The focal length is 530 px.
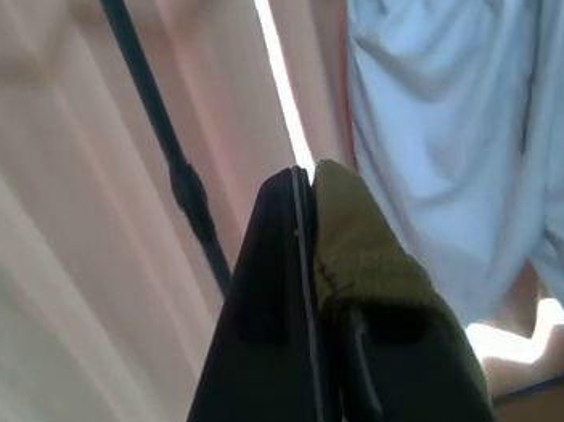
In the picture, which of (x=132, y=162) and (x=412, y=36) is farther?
(x=132, y=162)

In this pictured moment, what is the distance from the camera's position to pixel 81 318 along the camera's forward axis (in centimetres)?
87.2

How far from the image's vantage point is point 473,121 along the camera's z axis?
0.637 m

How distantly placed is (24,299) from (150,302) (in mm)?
210

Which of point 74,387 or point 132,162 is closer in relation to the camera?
point 132,162

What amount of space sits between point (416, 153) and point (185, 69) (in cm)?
33.2

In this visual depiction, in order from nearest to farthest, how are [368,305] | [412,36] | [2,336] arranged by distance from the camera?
[368,305] → [412,36] → [2,336]

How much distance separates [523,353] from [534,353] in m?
0.025

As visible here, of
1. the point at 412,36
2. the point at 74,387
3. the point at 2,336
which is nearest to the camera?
the point at 412,36

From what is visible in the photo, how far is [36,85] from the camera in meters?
0.666

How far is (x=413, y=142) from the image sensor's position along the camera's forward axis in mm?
698

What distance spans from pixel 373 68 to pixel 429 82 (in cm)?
7.1

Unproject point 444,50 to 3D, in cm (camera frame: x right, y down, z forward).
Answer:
(18.3, -18.3, 60.2)

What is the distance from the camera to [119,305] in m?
0.883

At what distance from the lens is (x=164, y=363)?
40.11 inches

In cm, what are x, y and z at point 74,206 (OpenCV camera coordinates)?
(-30.3, -0.7, 75.9)

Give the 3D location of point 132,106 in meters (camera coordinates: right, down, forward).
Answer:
(-0.193, -0.135, 0.673)

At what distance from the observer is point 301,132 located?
743 millimetres

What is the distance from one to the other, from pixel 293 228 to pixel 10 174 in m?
0.668

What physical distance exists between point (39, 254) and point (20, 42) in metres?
0.301

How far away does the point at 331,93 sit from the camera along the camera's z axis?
2.294ft

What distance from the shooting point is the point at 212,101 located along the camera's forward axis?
2.426 feet

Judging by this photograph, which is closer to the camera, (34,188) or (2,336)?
(34,188)
